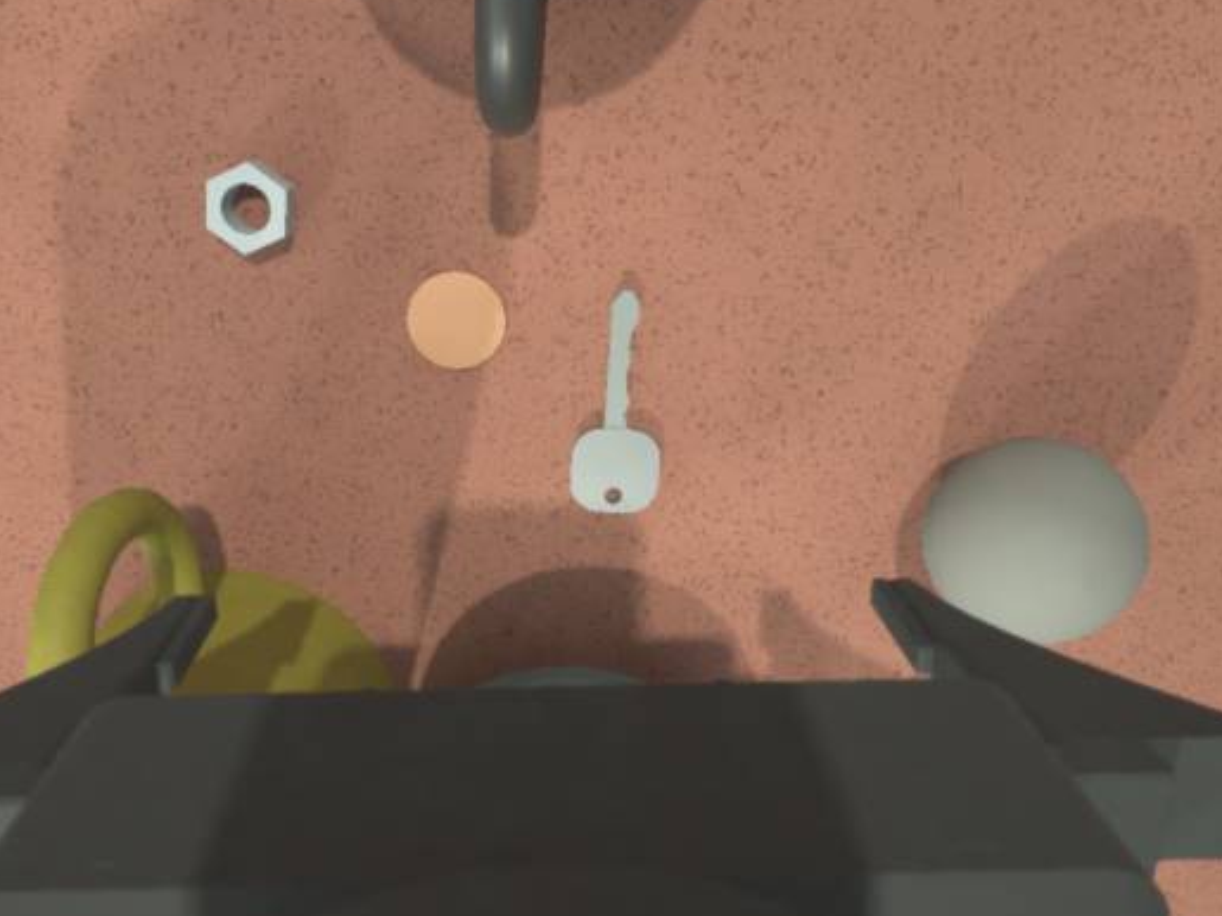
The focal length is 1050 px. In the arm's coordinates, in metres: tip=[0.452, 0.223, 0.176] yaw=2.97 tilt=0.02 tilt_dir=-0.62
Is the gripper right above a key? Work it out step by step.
Key: pixel (615, 440)
Where the gripper would land: (546, 432)
Gap right in the image ≈ 0.015 m
Gap up in the image ≈ 0.000 m
Image right, in the arm's axes = (cos(yaw), sin(yaw)) = (cos(2.97), sin(2.97)) = (-0.985, 0.171)
Image up, in the arm's axes = (-sin(yaw), cos(yaw)) = (-0.171, -0.985)
Move = gap right × image right + gap up × image up = 0.015 × (-0.985, 0.171) + 0.000 × (-0.171, -0.985) = (-0.015, 0.003) m
New position = tip + move = (0.452, 0.223) + (-0.015, 0.003) = (0.437, 0.226) m
Length of the move = √((-0.015)² + 0.003²) = 0.015 m
Lined up (within 0.02 m)? 0.015 < 0.02, so yes
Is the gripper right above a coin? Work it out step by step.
Coin: pixel (456, 319)
Where the gripper would land: (546, 432)
Gap right in the image ≈ -0.019 m
Gap up in the image ≈ 0.027 m
Image right, in the arm's axes = (cos(yaw), sin(yaw)) = (cos(2.97), sin(2.97)) = (-0.985, 0.171)
Image up, in the arm's axes = (-sin(yaw), cos(yaw)) = (-0.171, -0.985)
Move = gap right × image right + gap up × image up = -0.019 × (-0.985, 0.171) + 0.027 × (-0.171, -0.985) = (0.014, -0.030) m
New position = tip + move = (0.452, 0.223) + (0.014, -0.030) = (0.466, 0.193) m
Length of the move = √(0.014² + (-0.030)²) = 0.033 m
Lined up (within 0.02 m)? 0.033 ≥ 0.02, so no
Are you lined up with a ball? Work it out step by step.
Ball: pixel (1035, 539)
Where the gripper would land: (546, 432)
Gap right in the image ≈ 0.093 m
Gap up in the image ≈ -0.010 m
Image right, in the arm's axes = (cos(yaw), sin(yaw)) = (cos(2.97), sin(2.97)) = (-0.985, 0.171)
Image up, in the arm's axes = (-sin(yaw), cos(yaw)) = (-0.171, -0.985)
Move = gap right × image right + gap up × image up = 0.093 × (-0.985, 0.171) + (-0.010) × (-0.171, -0.985) = (-0.090, 0.026) m
New position = tip + move = (0.452, 0.223) + (-0.090, 0.026) = (0.362, 0.249) m
Length of the move = √((-0.090)² + 0.026²) = 0.094 m
Lined up (within 0.02 m)? 0.094 ≥ 0.02, so no
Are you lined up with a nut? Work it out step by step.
Nut: pixel (226, 217)
Where the gripper would land: (546, 432)
Gap right in the image ≈ -0.064 m
Gap up in the image ≈ 0.050 m
Image right, in the arm's axes = (cos(yaw), sin(yaw)) = (cos(2.97), sin(2.97)) = (-0.985, 0.171)
Image up, in the arm's axes = (-sin(yaw), cos(yaw)) = (-0.171, -0.985)
Move = gap right × image right + gap up × image up = -0.064 × (-0.985, 0.171) + 0.050 × (-0.171, -0.985) = (0.054, -0.060) m
New position = tip + move = (0.452, 0.223) + (0.054, -0.060) = (0.506, 0.163) m
Length of the move = √(0.054² + (-0.060)²) = 0.081 m
Lined up (within 0.02 m)? 0.081 ≥ 0.02, so no
